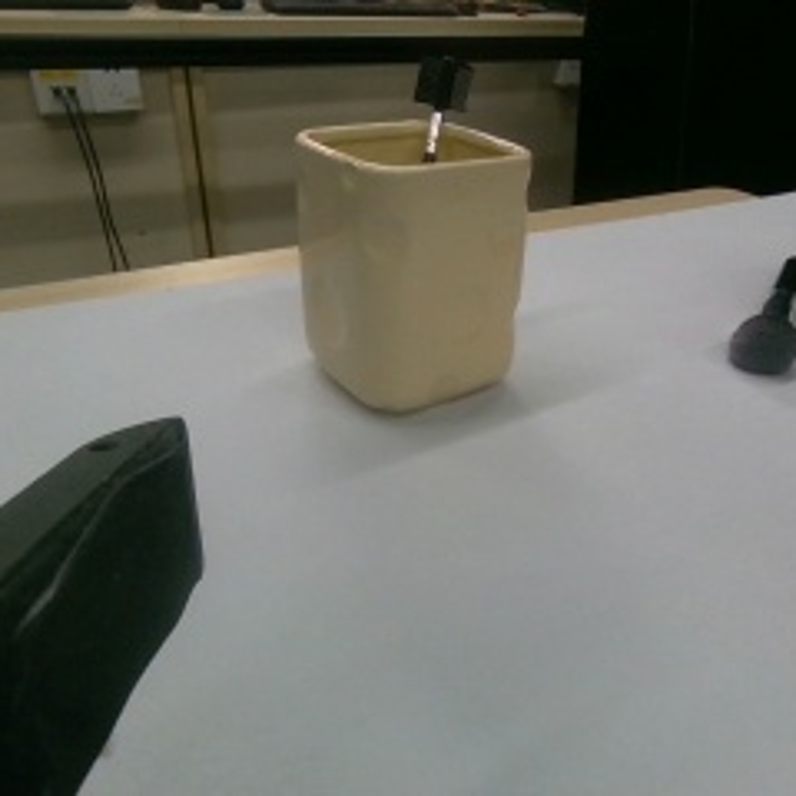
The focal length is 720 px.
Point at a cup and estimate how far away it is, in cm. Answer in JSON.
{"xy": [416, 263], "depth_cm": 27.9}
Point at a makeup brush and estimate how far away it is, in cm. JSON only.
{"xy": [771, 326], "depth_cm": 36.5}
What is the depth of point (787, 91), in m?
1.251
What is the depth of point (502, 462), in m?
0.294
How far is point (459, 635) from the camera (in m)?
0.218
